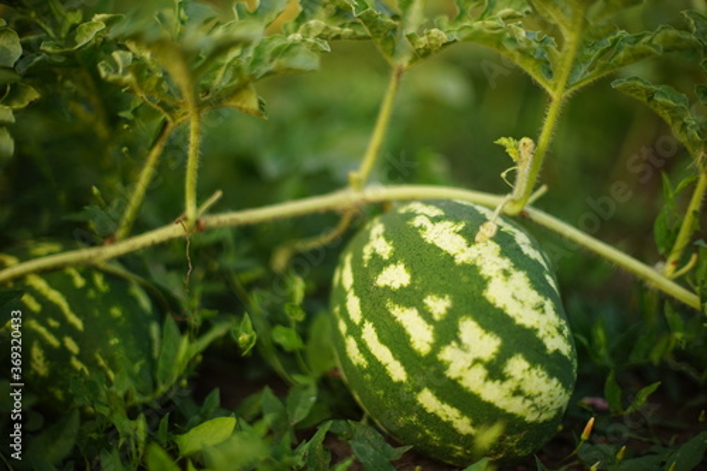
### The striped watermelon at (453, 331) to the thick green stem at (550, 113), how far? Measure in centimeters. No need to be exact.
14 cm.

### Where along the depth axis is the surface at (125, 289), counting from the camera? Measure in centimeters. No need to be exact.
59 cm.

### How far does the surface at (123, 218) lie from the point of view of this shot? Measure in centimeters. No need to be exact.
58 cm.

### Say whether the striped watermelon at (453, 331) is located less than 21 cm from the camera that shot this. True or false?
False.

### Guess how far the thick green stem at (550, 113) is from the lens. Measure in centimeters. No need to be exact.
52 cm.

